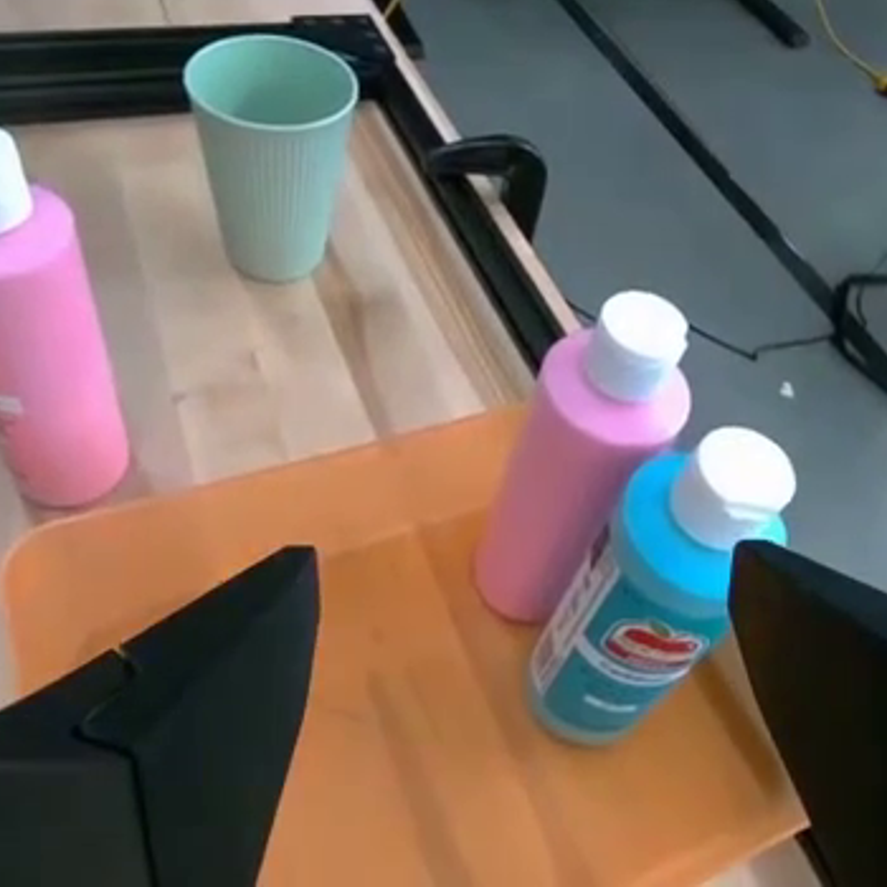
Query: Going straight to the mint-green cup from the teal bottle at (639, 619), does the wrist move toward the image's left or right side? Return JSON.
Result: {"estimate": "left"}
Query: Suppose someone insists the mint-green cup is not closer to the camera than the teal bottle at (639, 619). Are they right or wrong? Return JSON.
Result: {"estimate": "right"}
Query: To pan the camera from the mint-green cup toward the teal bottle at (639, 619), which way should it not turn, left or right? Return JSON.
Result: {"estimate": "left"}
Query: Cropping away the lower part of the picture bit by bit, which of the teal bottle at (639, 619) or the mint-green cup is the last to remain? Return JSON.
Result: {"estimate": "the mint-green cup"}
